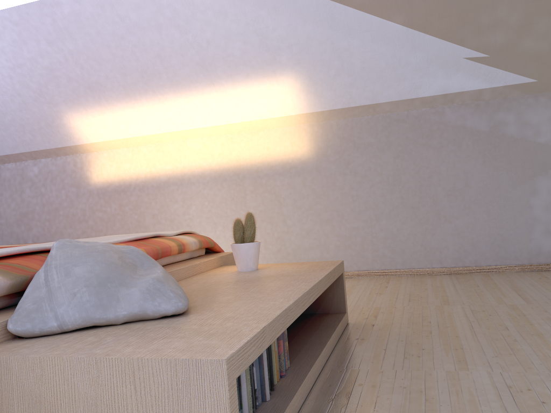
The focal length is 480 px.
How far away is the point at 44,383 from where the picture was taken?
1.03 meters

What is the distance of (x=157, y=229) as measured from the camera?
13.8 ft

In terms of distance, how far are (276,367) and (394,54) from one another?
2.53m

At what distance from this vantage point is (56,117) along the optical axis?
4156 millimetres

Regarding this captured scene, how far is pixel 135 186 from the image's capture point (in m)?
4.26

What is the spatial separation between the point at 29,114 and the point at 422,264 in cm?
354

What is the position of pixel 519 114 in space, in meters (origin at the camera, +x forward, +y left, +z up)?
(3.36, -1.72, 0.65)

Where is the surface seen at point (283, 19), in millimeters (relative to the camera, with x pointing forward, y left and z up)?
(3237, -53, 1268)

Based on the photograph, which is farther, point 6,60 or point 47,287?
point 6,60

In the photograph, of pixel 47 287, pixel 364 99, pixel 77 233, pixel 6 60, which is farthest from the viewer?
pixel 77 233

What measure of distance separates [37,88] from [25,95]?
0.17 m

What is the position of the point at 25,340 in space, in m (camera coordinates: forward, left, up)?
(1.19, 0.62, -0.33)

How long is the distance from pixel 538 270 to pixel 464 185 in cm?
77

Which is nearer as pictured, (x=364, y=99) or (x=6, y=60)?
(x=364, y=99)

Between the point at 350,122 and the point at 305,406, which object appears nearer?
the point at 305,406

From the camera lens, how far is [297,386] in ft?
4.59

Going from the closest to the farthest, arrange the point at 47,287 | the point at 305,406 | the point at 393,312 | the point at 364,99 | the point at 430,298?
1. the point at 47,287
2. the point at 305,406
3. the point at 393,312
4. the point at 430,298
5. the point at 364,99

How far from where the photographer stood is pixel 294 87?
3.59 meters

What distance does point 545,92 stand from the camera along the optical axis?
3.31 meters

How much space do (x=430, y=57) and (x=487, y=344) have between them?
2.13 m

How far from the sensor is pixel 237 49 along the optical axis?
11.3 feet

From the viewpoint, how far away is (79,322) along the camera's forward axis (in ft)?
4.03

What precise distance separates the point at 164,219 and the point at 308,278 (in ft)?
8.53
